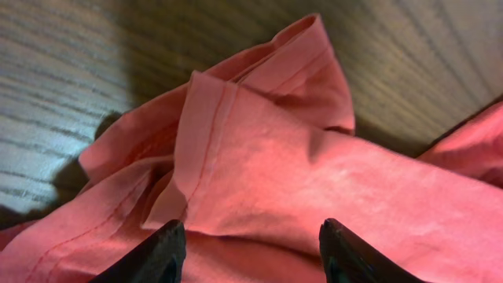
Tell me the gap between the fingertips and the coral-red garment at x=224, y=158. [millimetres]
35
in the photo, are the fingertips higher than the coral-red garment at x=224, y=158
no
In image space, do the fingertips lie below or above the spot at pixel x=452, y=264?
above
